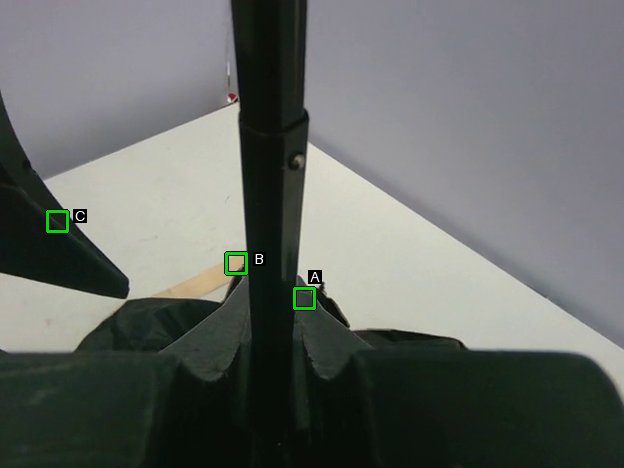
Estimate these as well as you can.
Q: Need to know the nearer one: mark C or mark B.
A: mark C
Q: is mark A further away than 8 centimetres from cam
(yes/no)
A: Yes.
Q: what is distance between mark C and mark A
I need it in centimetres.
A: 14.5
